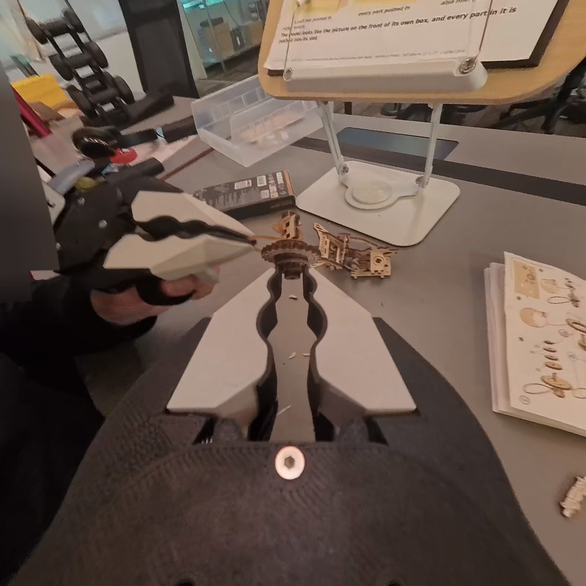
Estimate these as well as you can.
Q1. I'm wondering how far the partly built wooden model at (351, 254) is from the point at (575, 9).
A1. The point at (575, 9) and the partly built wooden model at (351, 254) sit about 24.7 cm from each other.

Q2. Do you think the point at (423, 281) or the black box at (246, 194) is closer to the camera?
A2. Checking the point at (423, 281) against the black box at (246, 194), the one with less depth is the point at (423, 281).

Q3. Which of the partly built wooden model at (351, 254) and the gear assembly at (291, 250) is the camera farther from?
A3. Comparing how far the partly built wooden model at (351, 254) and the gear assembly at (291, 250) are from the camera, the farther is the partly built wooden model.

Q4. Check: the instruction booklet at (538, 343) nearer than 10 cm to camera? Reply YES or NO.
A4. NO.

Q5. checking depth order, the white document stand at (381, 202) or the point at (253, 109) nearer the camera?
A5. Depth-wise, of the white document stand at (381, 202) and the point at (253, 109), the nearer is the white document stand at (381, 202).

